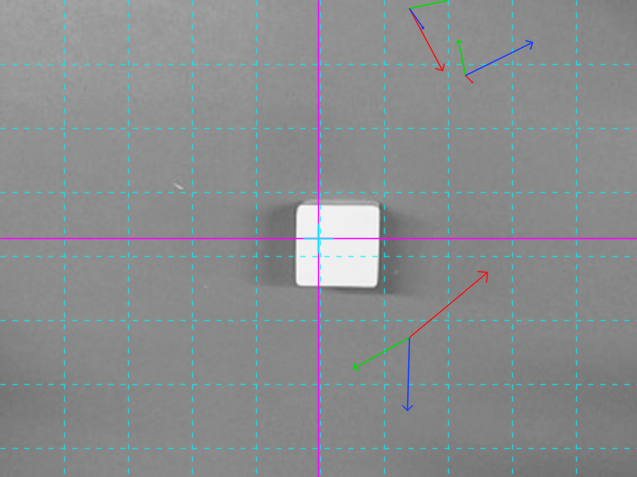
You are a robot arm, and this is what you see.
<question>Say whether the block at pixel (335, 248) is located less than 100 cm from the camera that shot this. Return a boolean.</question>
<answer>True</answer>
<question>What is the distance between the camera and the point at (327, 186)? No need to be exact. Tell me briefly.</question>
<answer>Approximately 51 cm.</answer>
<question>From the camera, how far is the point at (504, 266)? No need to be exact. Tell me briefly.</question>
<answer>It's roughly 51 cm from the lens.</answer>
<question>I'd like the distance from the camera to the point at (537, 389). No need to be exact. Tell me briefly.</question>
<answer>52 cm from the camera.</answer>
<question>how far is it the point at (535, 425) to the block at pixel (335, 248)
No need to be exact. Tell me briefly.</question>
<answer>It comes to 19 cm.</answer>
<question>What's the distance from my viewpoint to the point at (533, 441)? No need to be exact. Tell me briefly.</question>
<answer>About 52 cm from the camera.</answer>
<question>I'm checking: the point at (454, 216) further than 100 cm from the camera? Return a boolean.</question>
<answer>False</answer>
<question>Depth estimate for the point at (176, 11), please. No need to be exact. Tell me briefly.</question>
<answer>It's roughly 51 cm from the lens.</answer>
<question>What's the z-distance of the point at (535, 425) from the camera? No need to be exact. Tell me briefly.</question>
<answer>Its depth is about 52 cm.</answer>
